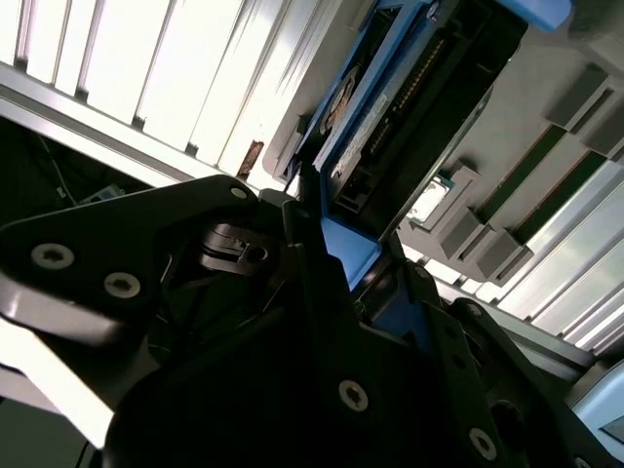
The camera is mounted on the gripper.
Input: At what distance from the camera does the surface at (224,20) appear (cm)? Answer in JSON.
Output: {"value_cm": 23.5}
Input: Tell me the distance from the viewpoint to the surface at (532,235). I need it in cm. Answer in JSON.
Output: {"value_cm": 28.2}
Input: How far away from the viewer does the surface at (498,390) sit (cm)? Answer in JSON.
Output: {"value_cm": 9.7}
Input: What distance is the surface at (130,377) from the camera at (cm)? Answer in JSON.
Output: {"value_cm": 6.3}
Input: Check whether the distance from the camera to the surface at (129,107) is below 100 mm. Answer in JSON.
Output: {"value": false}
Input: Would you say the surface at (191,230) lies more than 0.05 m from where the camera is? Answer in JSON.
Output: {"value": true}
